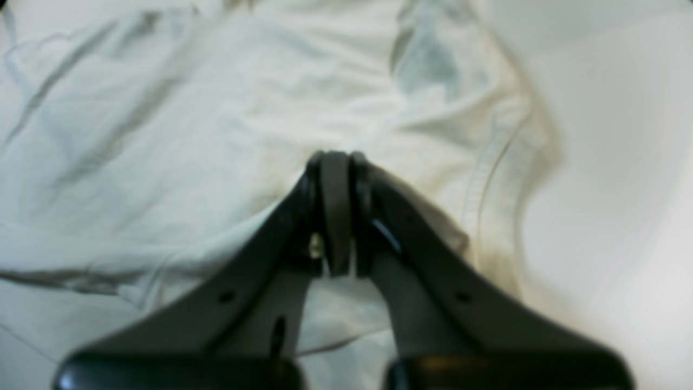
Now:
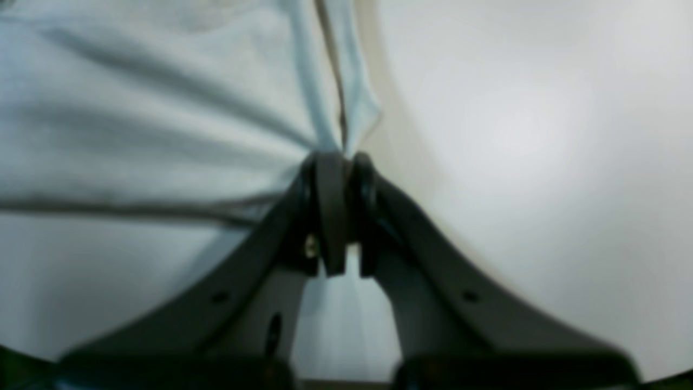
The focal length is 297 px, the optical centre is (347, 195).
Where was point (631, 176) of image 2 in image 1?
out of view
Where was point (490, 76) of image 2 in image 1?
out of view
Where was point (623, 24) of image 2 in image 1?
out of view
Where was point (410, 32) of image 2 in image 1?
out of view
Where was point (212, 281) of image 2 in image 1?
on the gripper
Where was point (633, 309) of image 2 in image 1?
out of view
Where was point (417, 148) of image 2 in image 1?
out of view
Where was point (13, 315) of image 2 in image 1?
out of view
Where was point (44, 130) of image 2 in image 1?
out of view
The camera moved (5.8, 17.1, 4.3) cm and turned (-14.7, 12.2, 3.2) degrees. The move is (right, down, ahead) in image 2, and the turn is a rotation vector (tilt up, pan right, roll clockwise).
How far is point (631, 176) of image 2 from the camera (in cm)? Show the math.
Match in image 1: out of view, so can't triangulate
Depth by eye ≈ 13.8 cm
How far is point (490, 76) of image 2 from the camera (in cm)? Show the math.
Match in image 1: out of view, so can't triangulate
Depth by eye ≈ 14.0 cm
